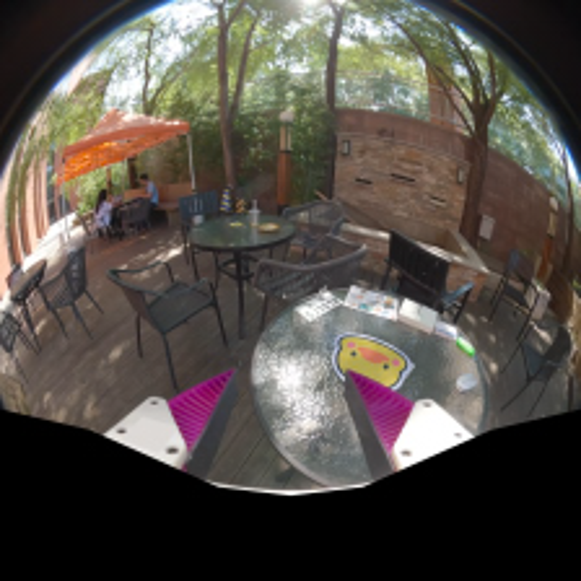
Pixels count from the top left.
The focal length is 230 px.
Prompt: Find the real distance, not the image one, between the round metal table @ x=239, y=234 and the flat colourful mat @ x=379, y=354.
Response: 1.17 metres.

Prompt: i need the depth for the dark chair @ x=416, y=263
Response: 1.19 metres.

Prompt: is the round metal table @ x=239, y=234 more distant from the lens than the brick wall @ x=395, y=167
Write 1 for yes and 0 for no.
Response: 0

